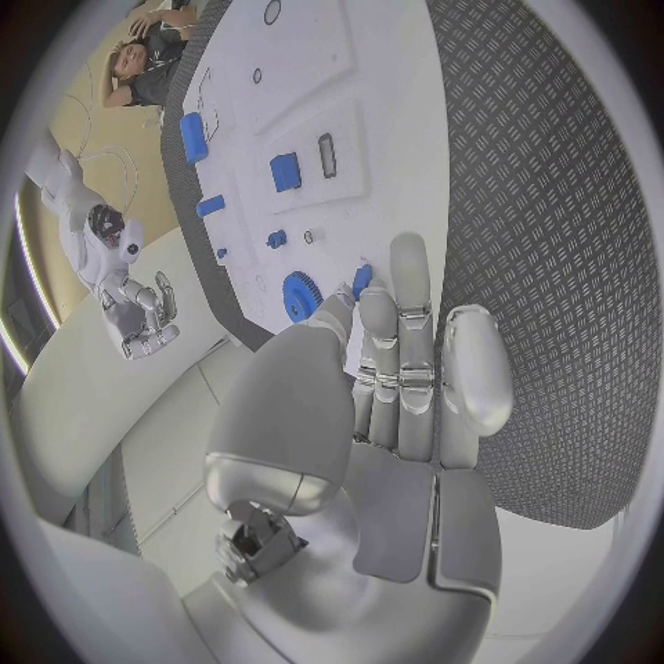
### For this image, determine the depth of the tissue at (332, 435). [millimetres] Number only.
not in this picture

### The blue gear at (303, 295) — depth in millimetres? Number only.
199

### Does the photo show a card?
no

